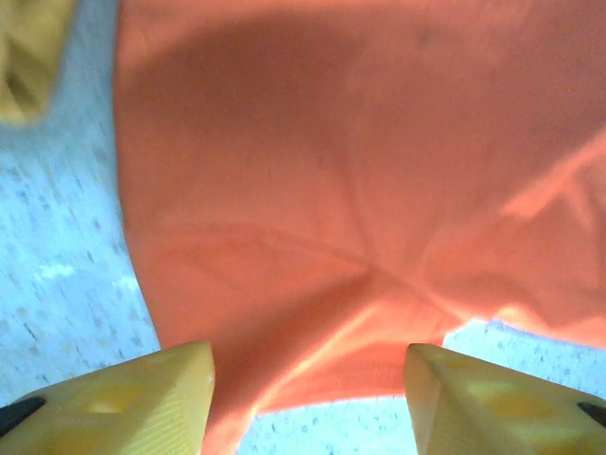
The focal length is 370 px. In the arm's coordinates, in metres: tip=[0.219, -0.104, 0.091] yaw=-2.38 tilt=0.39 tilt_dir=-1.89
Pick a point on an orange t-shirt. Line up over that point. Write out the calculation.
Orange t-shirt: pixel (356, 177)
Going straight down, the gripper lands at: (248, 253)
Error right in the image ≈ 0.052 m
Error up in the image ≈ 0.032 m
Image right, in the arm's axes = (cos(yaw), sin(yaw)) = (cos(-2.38), sin(-2.38)) = (-0.724, -0.690)
Image up, in the arm's axes = (-sin(yaw), cos(yaw)) = (0.690, -0.724)
Move = error right · image right + error up · image up = 0.052 · (-0.724, -0.690) + 0.032 · (0.690, -0.724) = (-0.016, -0.059) m
New position = tip + move = (0.219, -0.104) + (-0.016, -0.059) = (0.203, -0.163) m
Length of the move = √((-0.016)² + (-0.059)²) = 0.061 m
Already lined up (within 0.02 m)? 0.061 ≥ 0.02, so no
